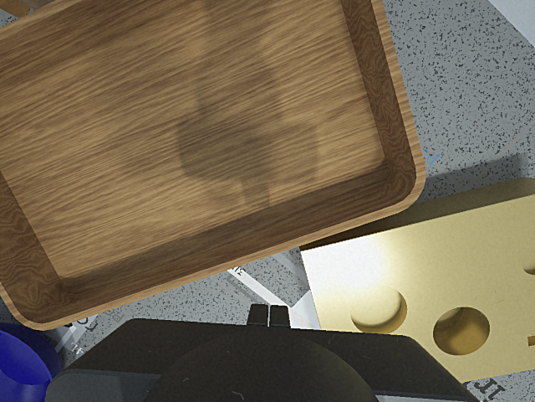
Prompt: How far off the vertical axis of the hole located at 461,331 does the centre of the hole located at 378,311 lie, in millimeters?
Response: 73

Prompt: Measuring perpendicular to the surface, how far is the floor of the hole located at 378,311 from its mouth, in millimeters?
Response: 10

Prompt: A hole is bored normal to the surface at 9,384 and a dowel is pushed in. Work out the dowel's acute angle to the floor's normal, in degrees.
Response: 35

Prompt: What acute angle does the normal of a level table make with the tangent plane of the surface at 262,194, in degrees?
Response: 90

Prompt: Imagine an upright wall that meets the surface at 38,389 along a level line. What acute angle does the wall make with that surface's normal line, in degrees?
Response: 34

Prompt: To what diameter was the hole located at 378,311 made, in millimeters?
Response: 48

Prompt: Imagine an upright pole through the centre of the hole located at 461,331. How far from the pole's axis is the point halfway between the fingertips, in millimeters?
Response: 172

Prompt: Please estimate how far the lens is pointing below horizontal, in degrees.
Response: 80

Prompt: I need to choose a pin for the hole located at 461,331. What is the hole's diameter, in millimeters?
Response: 47

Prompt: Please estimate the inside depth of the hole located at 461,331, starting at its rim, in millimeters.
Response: 29

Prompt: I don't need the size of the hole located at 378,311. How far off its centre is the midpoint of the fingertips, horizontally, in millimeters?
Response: 99

